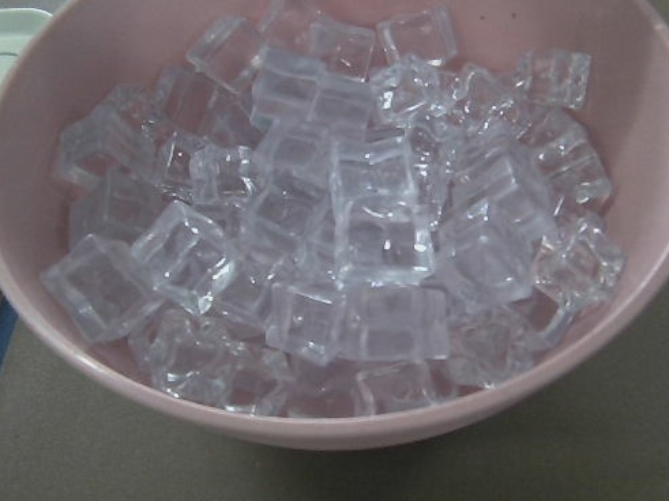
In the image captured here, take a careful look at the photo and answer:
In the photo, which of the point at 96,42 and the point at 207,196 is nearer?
the point at 207,196

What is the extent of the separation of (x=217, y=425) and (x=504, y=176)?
4.80 inches

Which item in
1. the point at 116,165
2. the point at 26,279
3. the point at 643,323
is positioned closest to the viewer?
the point at 26,279

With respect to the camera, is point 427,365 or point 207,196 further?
point 207,196

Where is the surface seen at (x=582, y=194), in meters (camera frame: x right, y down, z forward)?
(0.079, -0.018, 0.201)

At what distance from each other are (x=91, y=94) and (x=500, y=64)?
151 mm

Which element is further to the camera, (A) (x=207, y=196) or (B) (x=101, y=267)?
(A) (x=207, y=196)

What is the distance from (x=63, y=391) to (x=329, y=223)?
0.126 metres

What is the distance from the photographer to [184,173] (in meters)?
0.218

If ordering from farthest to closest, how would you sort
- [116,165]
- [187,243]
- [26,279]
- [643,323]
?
[643,323] > [116,165] > [187,243] > [26,279]

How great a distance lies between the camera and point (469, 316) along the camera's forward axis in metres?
0.179

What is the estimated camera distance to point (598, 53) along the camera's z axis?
208 millimetres

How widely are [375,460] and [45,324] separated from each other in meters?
0.121

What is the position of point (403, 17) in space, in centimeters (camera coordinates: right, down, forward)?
(2.8, -9.3, 25.2)

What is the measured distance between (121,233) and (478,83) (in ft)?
0.445

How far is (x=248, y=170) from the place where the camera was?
20.8cm

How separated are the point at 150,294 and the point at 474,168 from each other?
0.369 ft

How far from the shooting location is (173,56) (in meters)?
0.247

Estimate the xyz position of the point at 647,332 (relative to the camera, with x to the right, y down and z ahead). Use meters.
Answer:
(0.116, 0.031, 0.234)

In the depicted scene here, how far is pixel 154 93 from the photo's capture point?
235 mm

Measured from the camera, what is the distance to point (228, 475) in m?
0.218

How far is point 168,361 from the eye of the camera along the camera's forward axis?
16.5cm

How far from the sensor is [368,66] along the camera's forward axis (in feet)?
0.829
